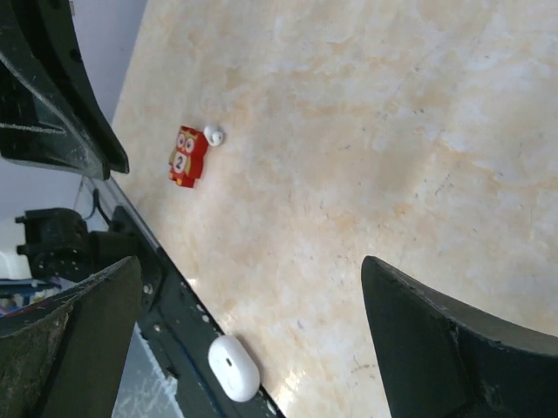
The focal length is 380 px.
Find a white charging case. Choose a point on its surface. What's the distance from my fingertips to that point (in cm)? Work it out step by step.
Where the fingertips would meet: at (251, 263), depth ≈ 14.9 cm
White charging case: at (234, 369), depth ≈ 35.2 cm
Forward = object depth - fingertip depth = 35.2 - 14.9 = 20.3 cm
Right of the fingertips ≈ -2.1 cm
Down from the fingertips ≈ 12.8 cm
Total distance = √(forward² + right² + down²) = √(20.3² + (-2.1)² + 12.8²) = 24.1 cm
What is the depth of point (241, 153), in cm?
41.3
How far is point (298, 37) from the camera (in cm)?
36.5
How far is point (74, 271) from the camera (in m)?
0.479
